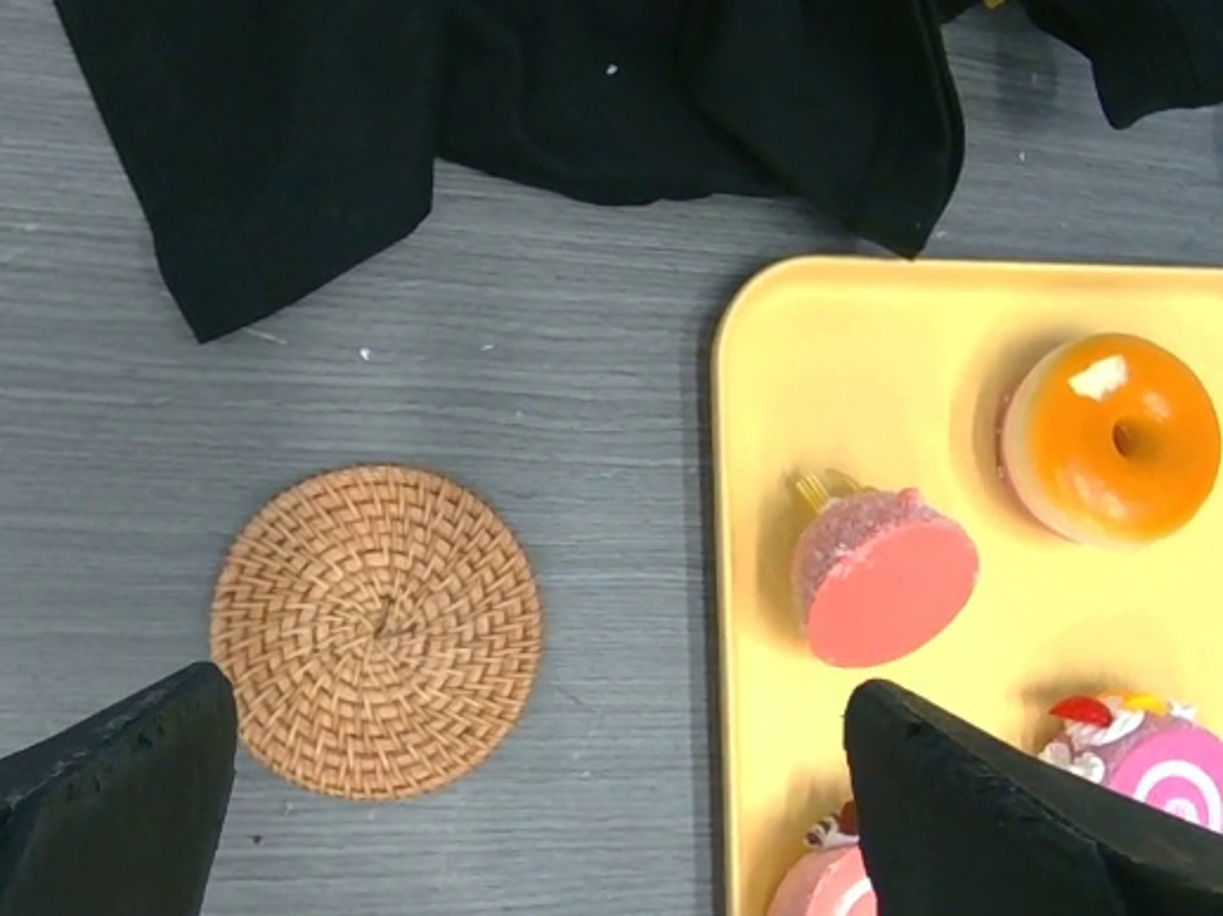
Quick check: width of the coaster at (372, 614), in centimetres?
9.5 centimetres.
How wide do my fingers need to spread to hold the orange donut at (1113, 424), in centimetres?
6.7 centimetres.
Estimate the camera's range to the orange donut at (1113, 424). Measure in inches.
12.5 inches.
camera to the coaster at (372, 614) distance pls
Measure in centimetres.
29.9 centimetres.
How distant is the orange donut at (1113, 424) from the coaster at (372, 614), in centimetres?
23.6 centimetres.
